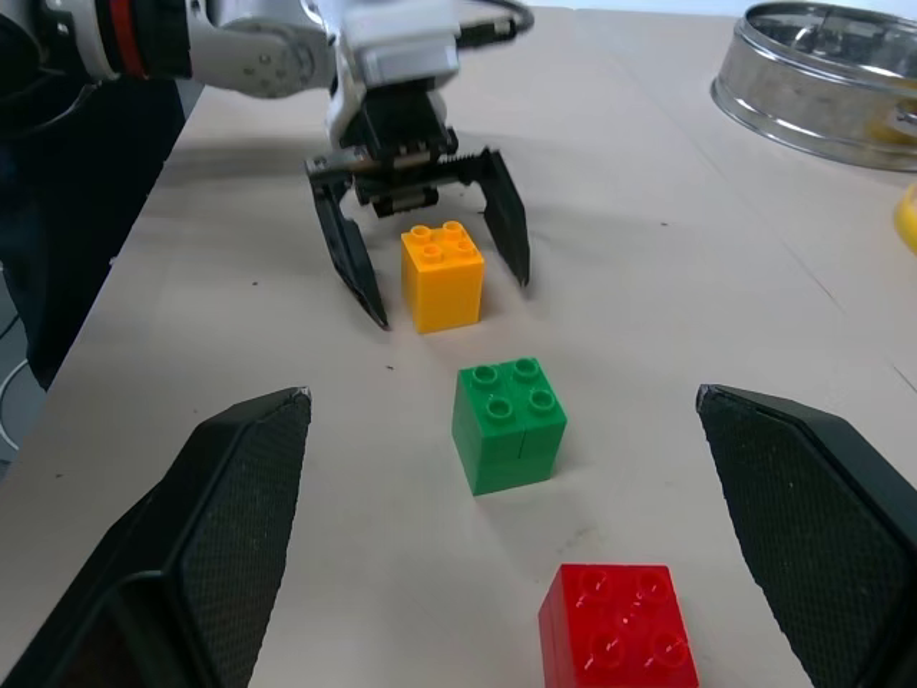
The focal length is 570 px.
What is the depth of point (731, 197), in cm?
37.8
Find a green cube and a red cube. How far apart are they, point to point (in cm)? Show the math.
Green cube: pixel (507, 423), depth: about 18.3 cm
Red cube: pixel (616, 628), depth: about 13.9 cm
Gap in the image plane: about 5.0 cm
Depth gap = 18.3 - 13.9 = 4.4 cm
Straight-line distance = sqrt(gap in the image plane^2 + depth gap^2) = sqrt(5.0^2 + 4.4^2) = 6.7 cm
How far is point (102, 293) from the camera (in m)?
0.266
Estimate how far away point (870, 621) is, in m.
0.062
